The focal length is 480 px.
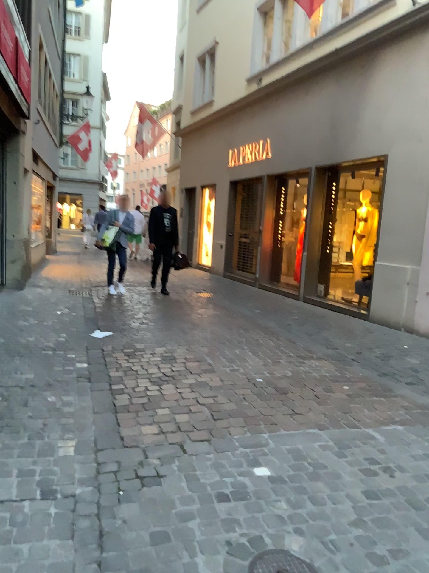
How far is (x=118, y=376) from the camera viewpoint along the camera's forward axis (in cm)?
391

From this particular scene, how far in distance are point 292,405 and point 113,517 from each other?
1700mm

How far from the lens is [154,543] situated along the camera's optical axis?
1.88m

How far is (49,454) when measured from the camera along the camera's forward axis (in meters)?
2.51

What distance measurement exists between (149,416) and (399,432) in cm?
162

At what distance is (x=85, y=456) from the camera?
99.3 inches

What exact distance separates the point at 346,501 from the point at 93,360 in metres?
2.71

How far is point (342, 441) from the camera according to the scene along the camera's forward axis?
114 inches

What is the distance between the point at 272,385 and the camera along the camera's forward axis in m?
3.83

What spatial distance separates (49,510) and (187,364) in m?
2.30

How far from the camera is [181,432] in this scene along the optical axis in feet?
9.45

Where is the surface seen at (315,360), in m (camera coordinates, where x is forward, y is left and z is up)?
(4.64, -0.99, -0.78)

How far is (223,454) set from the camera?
2619mm

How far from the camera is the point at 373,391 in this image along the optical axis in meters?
3.83

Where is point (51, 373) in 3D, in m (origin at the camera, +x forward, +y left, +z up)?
(3.86, 1.31, -0.76)

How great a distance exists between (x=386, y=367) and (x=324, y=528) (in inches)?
111

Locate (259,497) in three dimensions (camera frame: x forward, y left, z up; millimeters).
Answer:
(2232, -213, -1013)
